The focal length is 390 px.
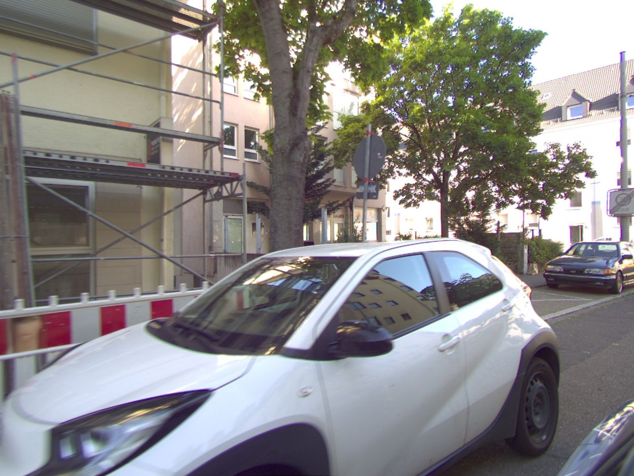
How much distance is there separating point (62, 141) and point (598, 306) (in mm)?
10941

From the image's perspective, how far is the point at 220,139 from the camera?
643cm

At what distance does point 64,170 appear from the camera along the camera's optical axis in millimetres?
5267

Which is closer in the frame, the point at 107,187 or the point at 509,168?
the point at 107,187

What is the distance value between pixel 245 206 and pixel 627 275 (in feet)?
37.2

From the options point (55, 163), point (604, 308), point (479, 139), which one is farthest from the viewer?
point (479, 139)

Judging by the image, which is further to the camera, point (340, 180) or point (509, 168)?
point (340, 180)

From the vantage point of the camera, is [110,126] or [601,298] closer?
[110,126]

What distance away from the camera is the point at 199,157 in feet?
55.0

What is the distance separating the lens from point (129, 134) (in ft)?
21.6

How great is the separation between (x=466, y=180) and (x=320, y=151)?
7.45 metres

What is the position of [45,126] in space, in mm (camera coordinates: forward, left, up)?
(5780, 4190, 1652)

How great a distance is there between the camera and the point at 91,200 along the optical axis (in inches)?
246

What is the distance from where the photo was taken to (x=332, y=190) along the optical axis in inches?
813

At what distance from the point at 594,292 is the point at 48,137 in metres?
12.8

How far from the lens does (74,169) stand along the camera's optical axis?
5.09m

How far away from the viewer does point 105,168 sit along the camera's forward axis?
524 cm

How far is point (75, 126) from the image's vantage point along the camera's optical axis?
6.04 m

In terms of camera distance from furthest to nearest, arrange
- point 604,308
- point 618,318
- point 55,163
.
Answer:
point 604,308
point 618,318
point 55,163

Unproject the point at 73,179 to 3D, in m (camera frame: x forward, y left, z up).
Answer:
(6.08, 3.92, 0.90)

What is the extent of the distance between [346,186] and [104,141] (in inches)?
588

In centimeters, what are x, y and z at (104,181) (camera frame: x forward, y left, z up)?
(630, 353, 89)

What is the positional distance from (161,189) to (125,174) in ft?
3.91
